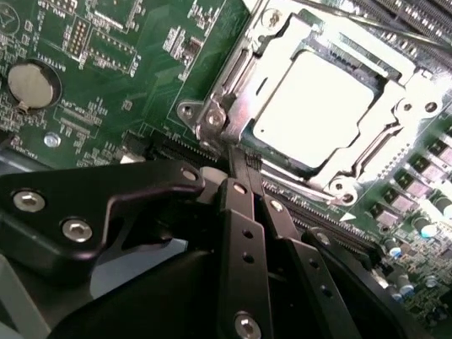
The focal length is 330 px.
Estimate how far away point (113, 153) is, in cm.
16.8
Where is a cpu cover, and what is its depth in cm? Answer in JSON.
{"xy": [404, 99], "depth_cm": 14.1}
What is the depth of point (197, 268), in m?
0.08
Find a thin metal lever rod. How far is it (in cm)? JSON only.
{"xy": [349, 16], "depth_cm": 13.0}
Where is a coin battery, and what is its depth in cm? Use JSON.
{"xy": [32, 85], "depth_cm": 14.6}
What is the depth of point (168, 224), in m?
0.11
